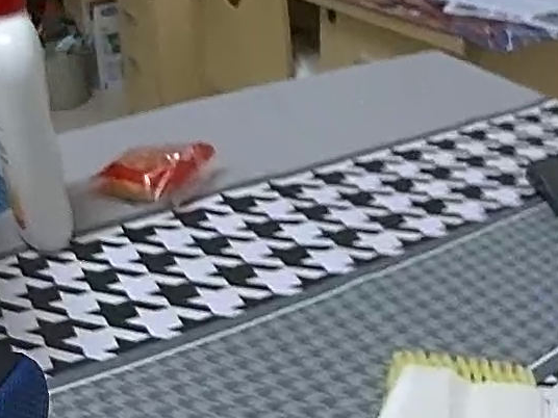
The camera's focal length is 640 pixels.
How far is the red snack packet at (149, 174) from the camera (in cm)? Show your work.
True size ≈ 7.7 cm
Edges: (97, 177), (204, 171)
Apparent size = √((204 − 97)² + (177 − 171)²) = 107 px
Depth = focal length × true size / apparent size = 640 × 7.7 / 107 = 46.1 cm
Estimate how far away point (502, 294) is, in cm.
34.3
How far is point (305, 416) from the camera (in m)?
0.271
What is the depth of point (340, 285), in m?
0.354
